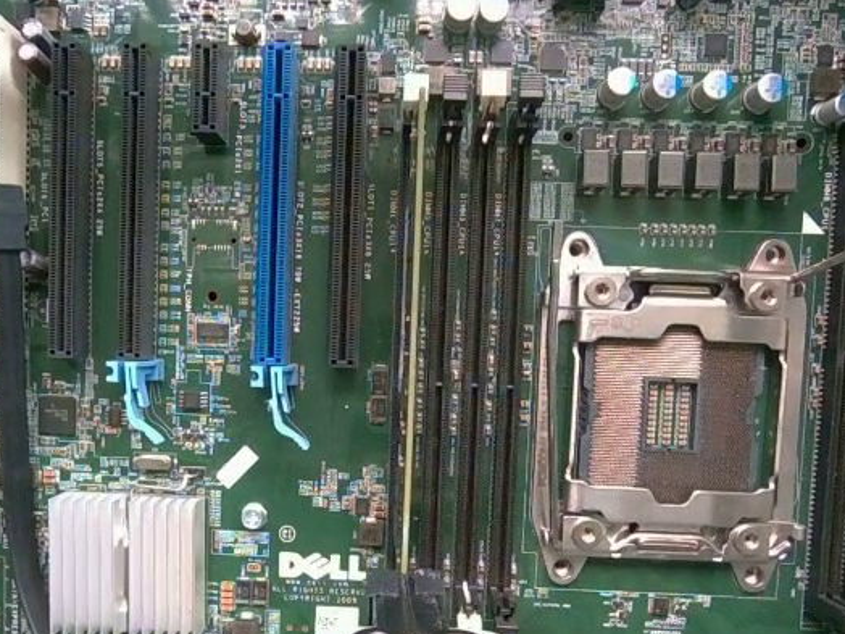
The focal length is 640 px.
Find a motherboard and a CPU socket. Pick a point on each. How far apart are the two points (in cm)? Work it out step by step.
Motherboard: pixel (413, 276), depth ≈ 18.2 cm
CPU socket: pixel (671, 392), depth ≈ 18.3 cm
Difference across the image ≈ 8.2 cm
Depth difference = 18.3 - 18.2 = 0.1 cm
Total distance = √(difference across the image² + depth difference²) = √(8.2² + 0.1²) = 8.2 cm
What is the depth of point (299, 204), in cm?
18.8
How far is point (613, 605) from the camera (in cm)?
18.9
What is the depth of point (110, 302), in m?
0.191
